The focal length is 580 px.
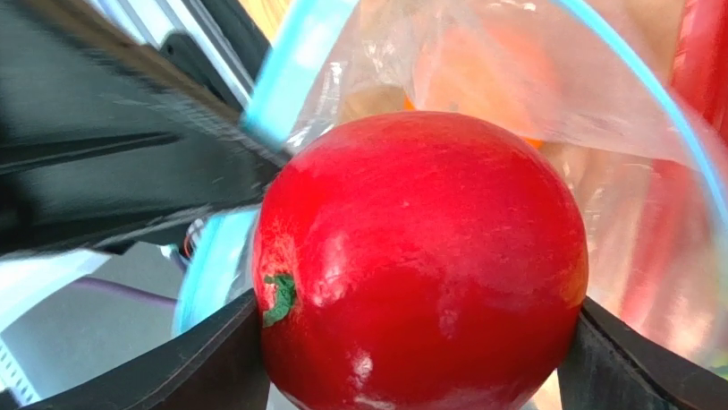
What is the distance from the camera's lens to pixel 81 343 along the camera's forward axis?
1.955 feet

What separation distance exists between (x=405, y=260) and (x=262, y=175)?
0.237ft

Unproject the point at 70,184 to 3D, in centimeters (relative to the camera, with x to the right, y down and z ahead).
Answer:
(-7.7, -0.5, 15.8)

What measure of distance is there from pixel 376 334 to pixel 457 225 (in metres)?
0.026

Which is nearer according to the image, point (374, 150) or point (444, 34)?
point (374, 150)

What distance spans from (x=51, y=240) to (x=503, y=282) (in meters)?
0.118

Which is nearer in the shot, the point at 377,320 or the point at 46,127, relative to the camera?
the point at 377,320

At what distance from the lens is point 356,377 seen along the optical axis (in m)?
0.112

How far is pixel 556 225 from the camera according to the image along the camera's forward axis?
0.114 metres

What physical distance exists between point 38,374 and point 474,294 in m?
0.686

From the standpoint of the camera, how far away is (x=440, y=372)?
10.9 centimetres

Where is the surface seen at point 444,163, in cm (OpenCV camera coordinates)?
(1.6, -0.8, 11.5)

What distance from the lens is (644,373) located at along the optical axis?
0.276 feet

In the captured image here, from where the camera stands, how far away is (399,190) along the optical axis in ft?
0.370

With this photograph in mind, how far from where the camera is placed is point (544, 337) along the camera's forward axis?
0.113 m

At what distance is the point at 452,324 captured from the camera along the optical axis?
10.7cm

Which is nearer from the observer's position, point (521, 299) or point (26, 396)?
point (521, 299)
